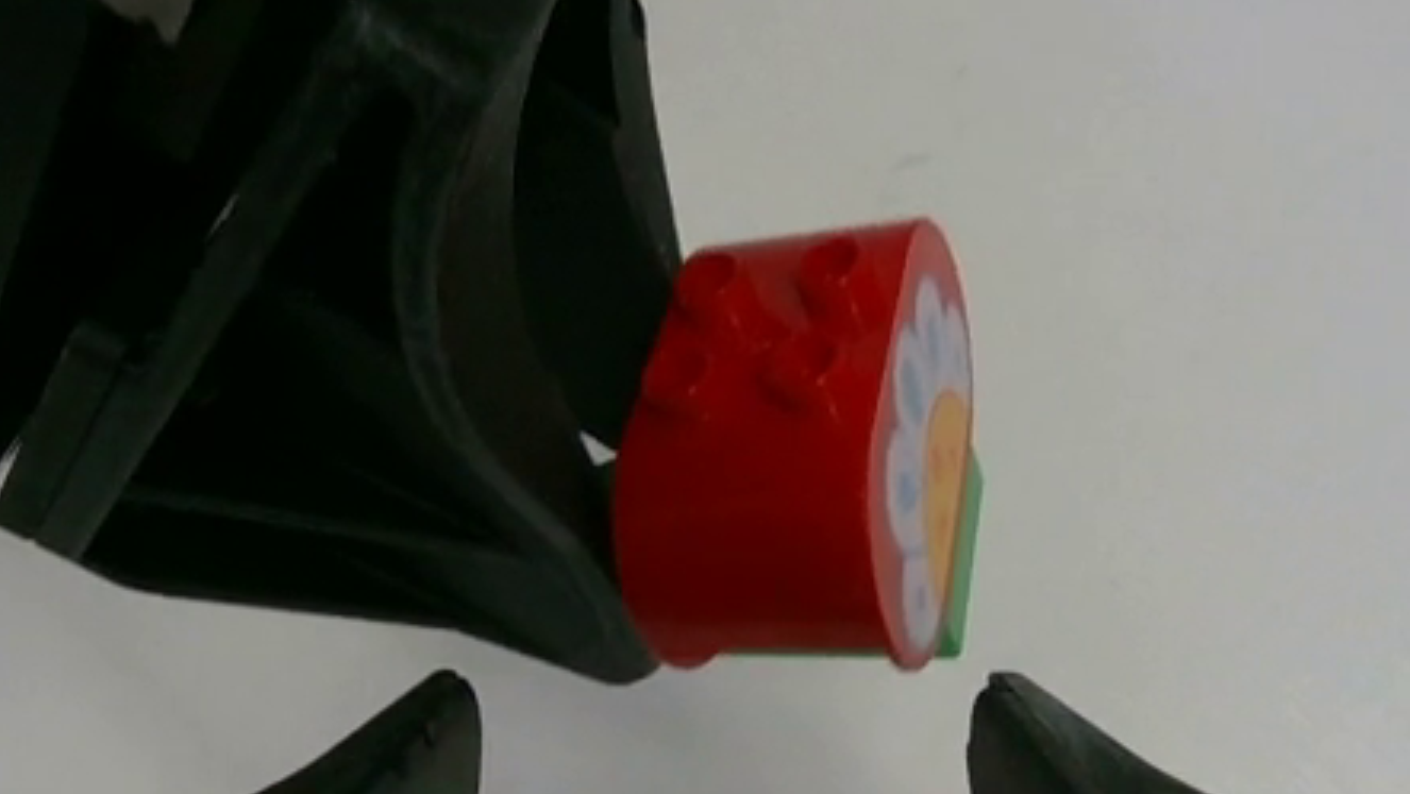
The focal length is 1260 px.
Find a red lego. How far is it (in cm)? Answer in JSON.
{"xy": [773, 454], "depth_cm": 14.4}
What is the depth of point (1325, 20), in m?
0.418
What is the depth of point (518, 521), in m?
0.146
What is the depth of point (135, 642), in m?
0.405
